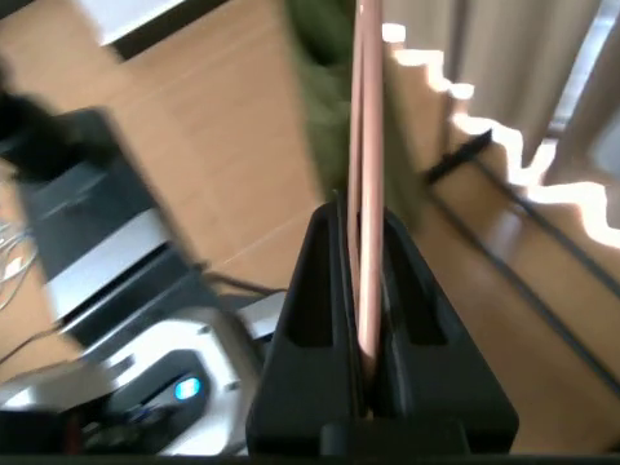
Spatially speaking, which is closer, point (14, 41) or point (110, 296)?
point (110, 296)

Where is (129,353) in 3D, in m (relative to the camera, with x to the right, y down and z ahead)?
(-0.172, 0.116, 0.405)

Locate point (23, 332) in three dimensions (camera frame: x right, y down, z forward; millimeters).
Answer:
(-863, 303, 1285)

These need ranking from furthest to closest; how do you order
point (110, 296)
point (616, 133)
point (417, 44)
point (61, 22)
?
point (61, 22), point (417, 44), point (616, 133), point (110, 296)

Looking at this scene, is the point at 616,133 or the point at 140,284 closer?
the point at 140,284

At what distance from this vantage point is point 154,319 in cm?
43.0

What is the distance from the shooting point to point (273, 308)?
843 millimetres

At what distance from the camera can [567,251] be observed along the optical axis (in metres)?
1.02

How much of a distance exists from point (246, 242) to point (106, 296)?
0.82 m

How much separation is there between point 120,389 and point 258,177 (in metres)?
1.01

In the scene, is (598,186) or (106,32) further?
(106,32)

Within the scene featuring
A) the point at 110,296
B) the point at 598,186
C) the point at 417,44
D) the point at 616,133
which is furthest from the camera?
the point at 417,44

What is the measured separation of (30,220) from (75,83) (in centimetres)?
159.4

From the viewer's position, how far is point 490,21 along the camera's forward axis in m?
0.97

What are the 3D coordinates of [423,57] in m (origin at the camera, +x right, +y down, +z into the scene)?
(0.376, -0.579, 1.380)

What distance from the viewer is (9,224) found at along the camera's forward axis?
4.873 feet

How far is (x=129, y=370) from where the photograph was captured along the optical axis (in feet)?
1.30

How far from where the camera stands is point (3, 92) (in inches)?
16.78

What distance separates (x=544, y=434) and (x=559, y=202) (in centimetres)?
57.2

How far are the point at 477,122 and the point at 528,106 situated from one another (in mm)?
246

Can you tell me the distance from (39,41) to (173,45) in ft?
2.52

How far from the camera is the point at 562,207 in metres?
1.08

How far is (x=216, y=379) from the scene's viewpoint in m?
0.37
